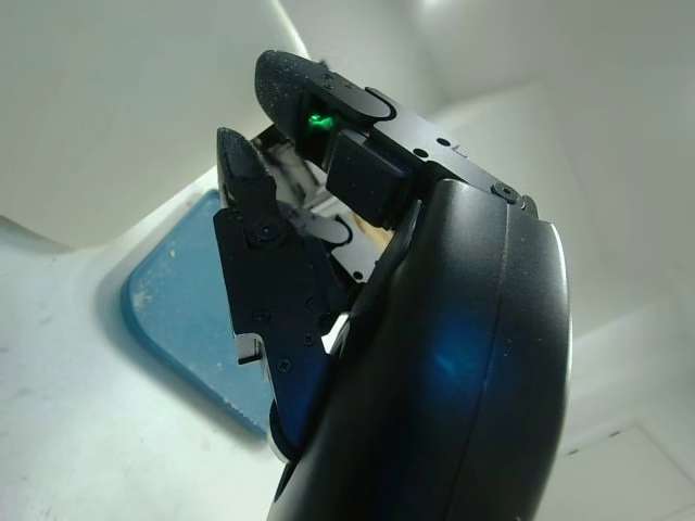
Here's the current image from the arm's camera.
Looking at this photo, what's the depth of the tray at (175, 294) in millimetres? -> 231
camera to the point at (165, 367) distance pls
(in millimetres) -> 200
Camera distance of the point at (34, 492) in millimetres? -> 119
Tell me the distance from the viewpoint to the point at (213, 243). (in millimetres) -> 307
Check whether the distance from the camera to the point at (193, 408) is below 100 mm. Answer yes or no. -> no
